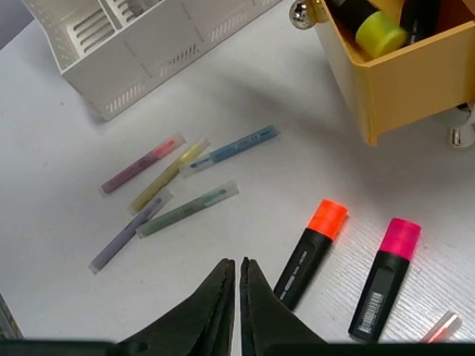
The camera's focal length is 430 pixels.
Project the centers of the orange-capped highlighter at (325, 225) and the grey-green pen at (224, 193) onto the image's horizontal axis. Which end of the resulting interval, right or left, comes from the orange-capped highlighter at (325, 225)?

right

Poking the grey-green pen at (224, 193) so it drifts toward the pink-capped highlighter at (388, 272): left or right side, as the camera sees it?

left

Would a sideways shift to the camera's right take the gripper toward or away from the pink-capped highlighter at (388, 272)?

toward

